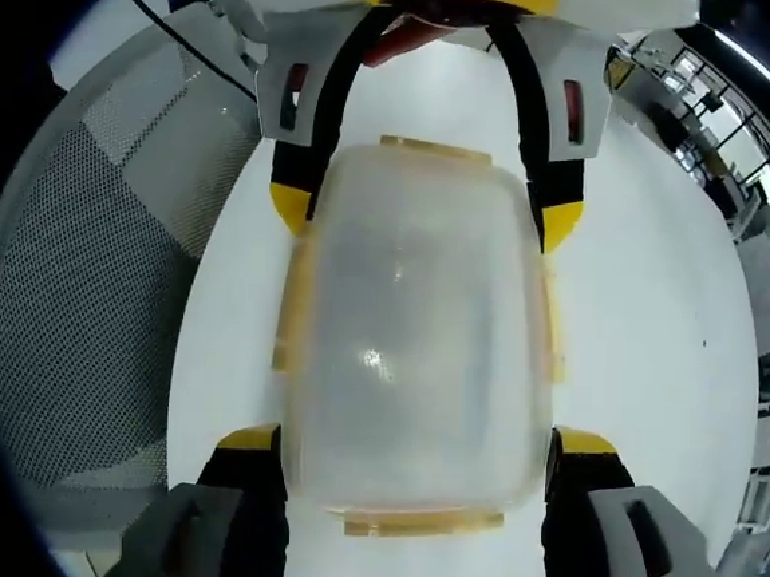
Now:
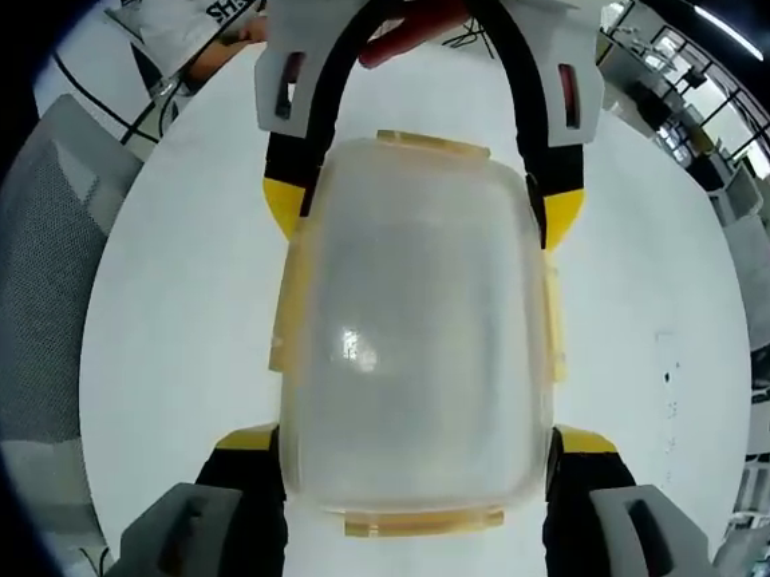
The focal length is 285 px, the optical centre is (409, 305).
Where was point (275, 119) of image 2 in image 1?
on the gripper
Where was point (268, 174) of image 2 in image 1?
on the gripper
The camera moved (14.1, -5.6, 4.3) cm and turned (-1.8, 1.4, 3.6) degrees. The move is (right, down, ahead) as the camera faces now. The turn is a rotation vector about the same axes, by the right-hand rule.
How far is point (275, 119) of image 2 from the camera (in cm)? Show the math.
Same point in image 1: it moves with the camera, so can't triangulate
Estimated depth ≈ 7.8 cm
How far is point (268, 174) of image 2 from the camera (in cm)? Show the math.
Same point in image 1: it moves with the camera, so can't triangulate
Estimated depth ≈ 9.8 cm
